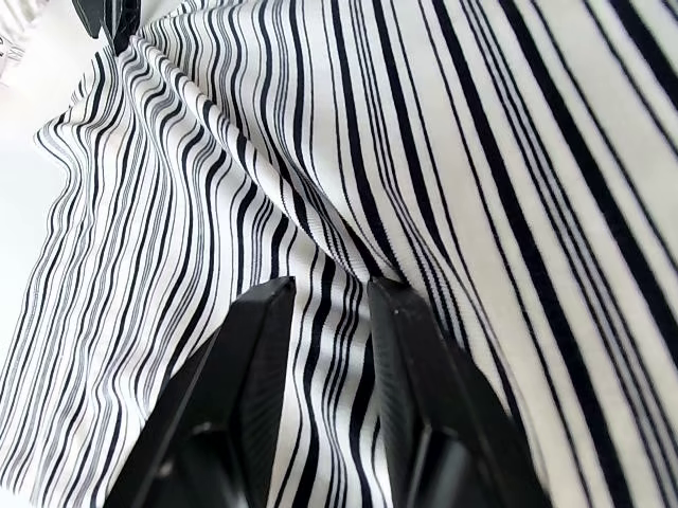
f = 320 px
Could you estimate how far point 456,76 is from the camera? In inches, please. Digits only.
3.8

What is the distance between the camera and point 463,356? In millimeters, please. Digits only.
63

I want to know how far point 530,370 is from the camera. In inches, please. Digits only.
2.9

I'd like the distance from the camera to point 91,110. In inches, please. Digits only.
9.1

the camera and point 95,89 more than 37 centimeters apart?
No

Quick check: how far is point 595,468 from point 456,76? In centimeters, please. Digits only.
10.7

